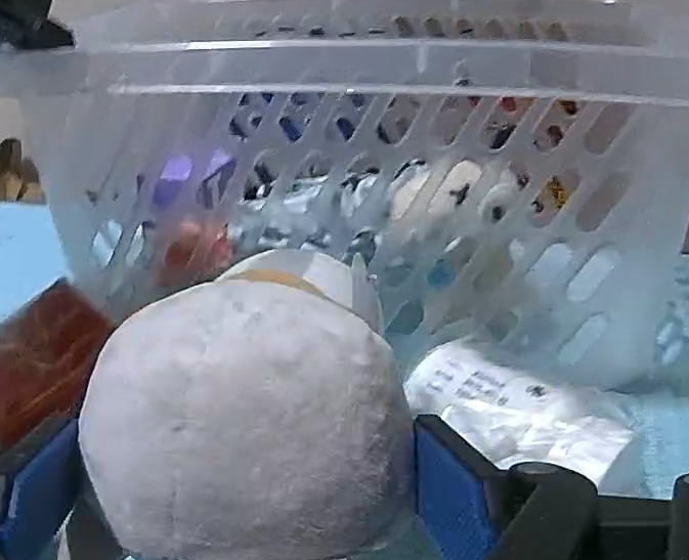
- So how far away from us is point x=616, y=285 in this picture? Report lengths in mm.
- 242mm.
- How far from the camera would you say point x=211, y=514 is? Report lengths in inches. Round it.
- 4in.
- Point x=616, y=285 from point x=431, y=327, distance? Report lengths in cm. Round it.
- 6cm.
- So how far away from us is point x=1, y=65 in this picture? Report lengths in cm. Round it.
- 24cm.
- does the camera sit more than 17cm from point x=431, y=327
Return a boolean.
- True
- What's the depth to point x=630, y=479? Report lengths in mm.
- 189mm.
